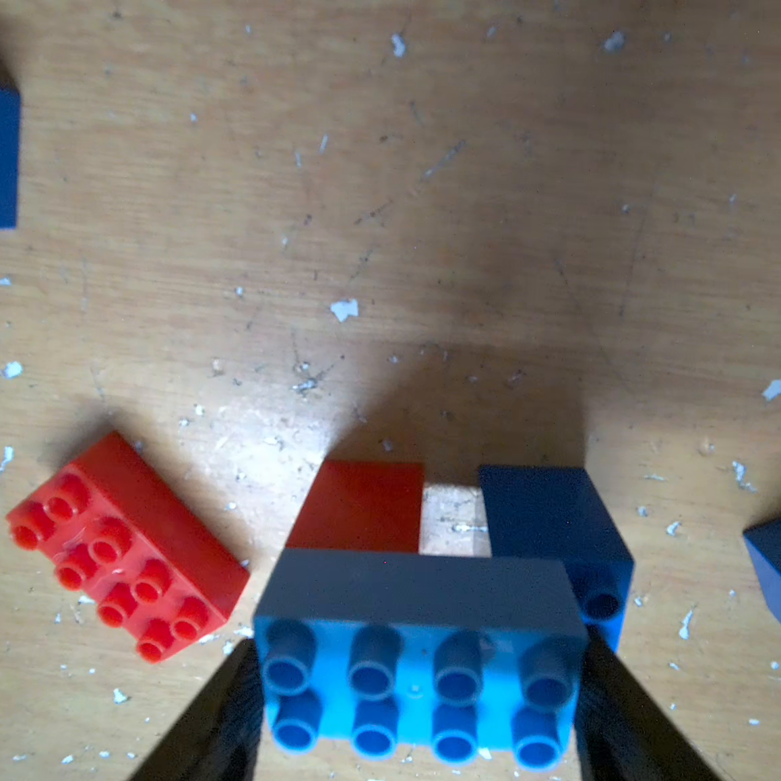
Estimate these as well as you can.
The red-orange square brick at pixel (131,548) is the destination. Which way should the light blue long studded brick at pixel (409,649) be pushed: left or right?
Left
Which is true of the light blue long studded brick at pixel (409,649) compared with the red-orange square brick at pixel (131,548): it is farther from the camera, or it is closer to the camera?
Closer
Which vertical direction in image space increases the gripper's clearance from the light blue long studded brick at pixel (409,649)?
Down
